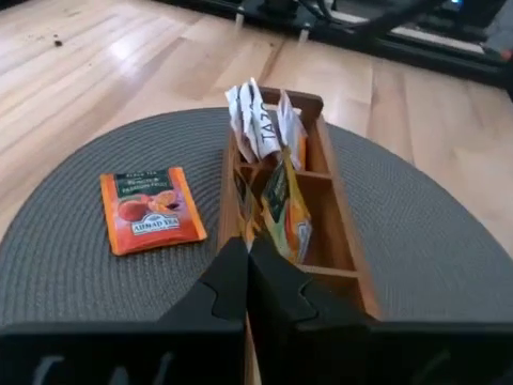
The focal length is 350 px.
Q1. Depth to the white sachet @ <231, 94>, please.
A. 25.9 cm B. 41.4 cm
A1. A.

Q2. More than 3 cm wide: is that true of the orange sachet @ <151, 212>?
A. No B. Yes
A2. B.

